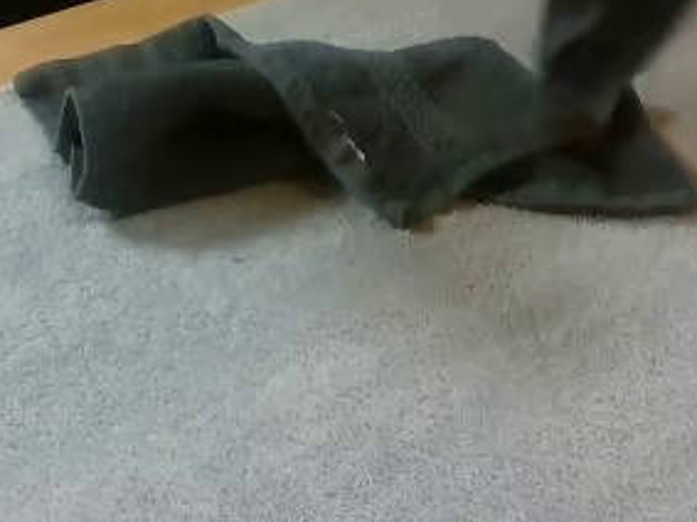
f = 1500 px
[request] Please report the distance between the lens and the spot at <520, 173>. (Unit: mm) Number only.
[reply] 624
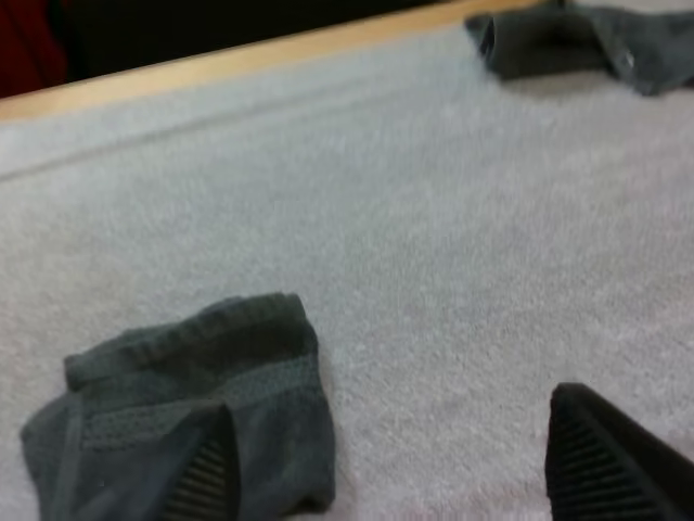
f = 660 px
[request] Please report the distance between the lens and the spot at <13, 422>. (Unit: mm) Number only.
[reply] 362
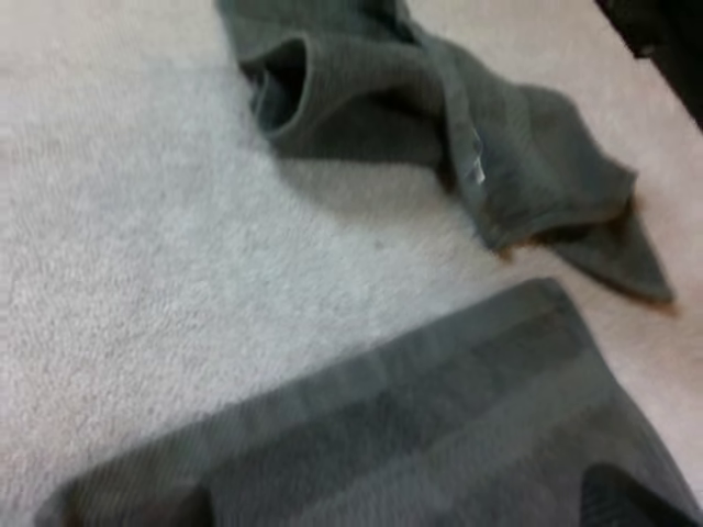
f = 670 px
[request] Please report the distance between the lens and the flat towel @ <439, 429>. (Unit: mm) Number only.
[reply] 245
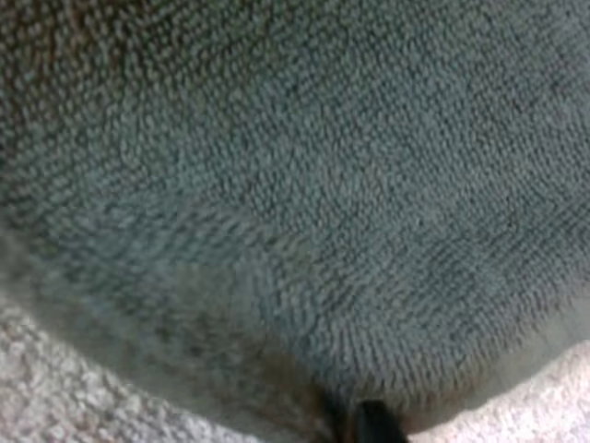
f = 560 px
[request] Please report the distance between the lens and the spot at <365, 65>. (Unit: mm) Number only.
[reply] 111
